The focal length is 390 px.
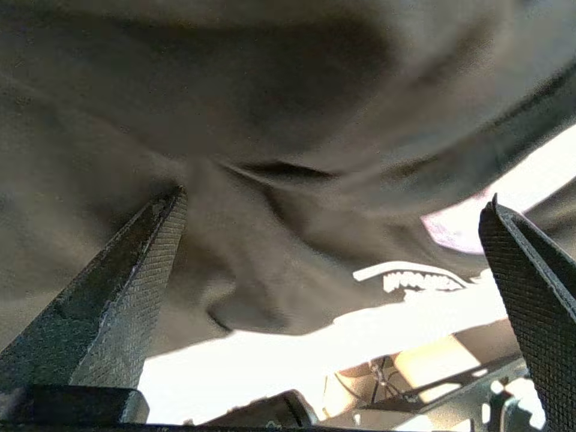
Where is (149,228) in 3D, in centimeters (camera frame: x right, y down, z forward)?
(-3.5, 0.3, 10.2)

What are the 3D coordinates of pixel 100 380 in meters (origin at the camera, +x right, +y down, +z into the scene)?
(-0.035, 0.031, 0.074)

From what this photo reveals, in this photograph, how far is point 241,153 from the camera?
117mm

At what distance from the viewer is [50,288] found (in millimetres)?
118

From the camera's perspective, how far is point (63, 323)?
0.243 feet

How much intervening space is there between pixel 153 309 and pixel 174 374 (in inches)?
3.87

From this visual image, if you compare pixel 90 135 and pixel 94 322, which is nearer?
pixel 94 322

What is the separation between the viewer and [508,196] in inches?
7.07

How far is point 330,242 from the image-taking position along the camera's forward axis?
15.2cm

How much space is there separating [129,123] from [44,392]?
0.068 metres

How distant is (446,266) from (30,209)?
0.540ft

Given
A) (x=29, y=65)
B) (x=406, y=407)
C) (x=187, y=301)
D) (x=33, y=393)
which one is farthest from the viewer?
(x=406, y=407)

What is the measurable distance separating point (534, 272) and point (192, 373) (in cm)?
15.8

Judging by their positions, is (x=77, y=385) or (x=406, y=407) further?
(x=406, y=407)

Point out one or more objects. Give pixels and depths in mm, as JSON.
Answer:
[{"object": "garment", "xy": [99, 120], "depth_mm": 103}]

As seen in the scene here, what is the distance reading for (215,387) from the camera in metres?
0.204

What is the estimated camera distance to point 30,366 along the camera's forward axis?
66 mm

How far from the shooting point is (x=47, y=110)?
0.096 meters
